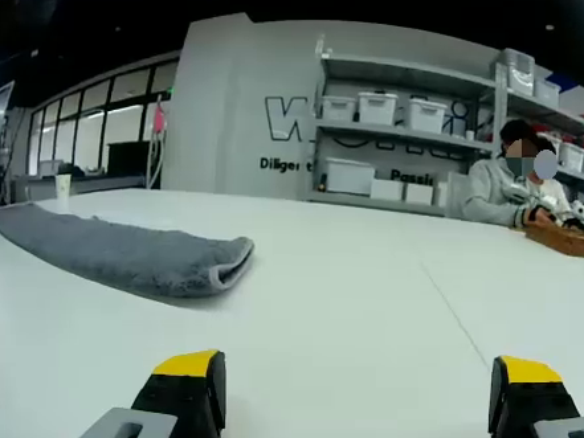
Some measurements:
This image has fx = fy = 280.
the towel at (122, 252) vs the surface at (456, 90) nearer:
The towel at (122, 252)
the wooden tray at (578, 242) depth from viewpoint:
42.5 cm
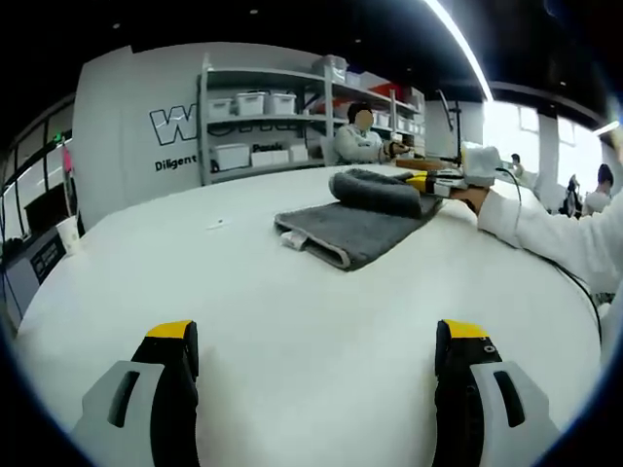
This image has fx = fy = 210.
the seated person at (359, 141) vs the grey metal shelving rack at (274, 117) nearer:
The seated person
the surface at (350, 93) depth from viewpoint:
272.2 cm
